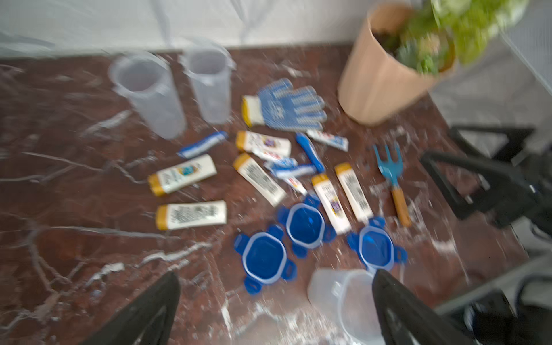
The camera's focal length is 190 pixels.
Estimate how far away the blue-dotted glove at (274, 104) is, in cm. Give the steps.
True size ≈ 22.4 cm
Opposite edges: (242, 104), (324, 104)
Size in the image = 324 - 242 = 82 px
Distance = focal length * true size / size in the image = 190 * 22.4 / 82 = 51.9 cm
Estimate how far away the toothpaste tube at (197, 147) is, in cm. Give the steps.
True size ≈ 10.8 cm
Opposite edges: (180, 156), (227, 134)
Size in the image = sqrt((227 - 180)^2 + (156 - 134)^2) = 52 px
Distance = focal length * true size / size in the image = 190 * 10.8 / 52 = 39.5 cm
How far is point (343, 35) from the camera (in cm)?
65.0
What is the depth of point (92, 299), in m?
0.309
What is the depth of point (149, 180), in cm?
38.9
